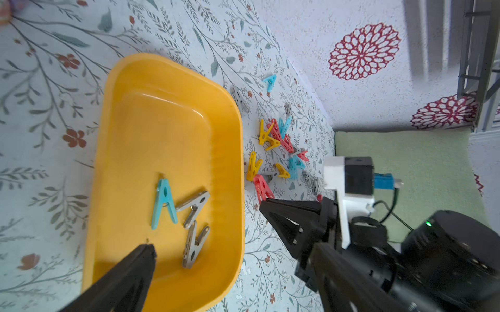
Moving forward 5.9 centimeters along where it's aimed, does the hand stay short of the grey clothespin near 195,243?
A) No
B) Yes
B

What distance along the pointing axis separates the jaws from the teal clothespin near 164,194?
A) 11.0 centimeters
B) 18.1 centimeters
A

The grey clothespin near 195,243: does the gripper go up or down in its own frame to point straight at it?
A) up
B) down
B

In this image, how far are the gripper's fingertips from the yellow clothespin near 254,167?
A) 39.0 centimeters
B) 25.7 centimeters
B

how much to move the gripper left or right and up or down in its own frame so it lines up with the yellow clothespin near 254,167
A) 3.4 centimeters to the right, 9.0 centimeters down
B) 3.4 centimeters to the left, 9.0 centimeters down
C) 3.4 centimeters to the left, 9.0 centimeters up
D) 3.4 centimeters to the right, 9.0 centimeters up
A

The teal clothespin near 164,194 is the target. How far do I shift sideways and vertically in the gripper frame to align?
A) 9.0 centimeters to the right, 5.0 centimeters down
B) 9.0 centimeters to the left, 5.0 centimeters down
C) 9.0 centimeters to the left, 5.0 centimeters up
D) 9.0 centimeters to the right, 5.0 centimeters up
B

